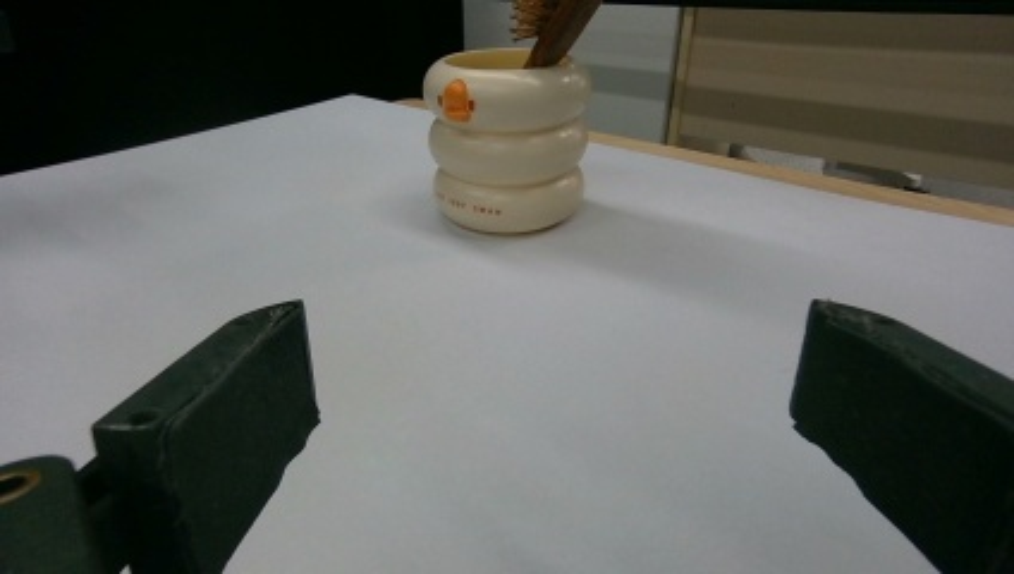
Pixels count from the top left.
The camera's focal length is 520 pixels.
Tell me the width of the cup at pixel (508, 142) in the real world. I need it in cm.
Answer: 9.8 centimetres
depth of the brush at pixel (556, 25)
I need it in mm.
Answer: Close to 273 millimetres.
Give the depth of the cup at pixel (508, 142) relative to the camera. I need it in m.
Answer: Around 0.301 metres.
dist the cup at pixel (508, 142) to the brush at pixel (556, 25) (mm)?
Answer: Straight line: 66 millimetres.
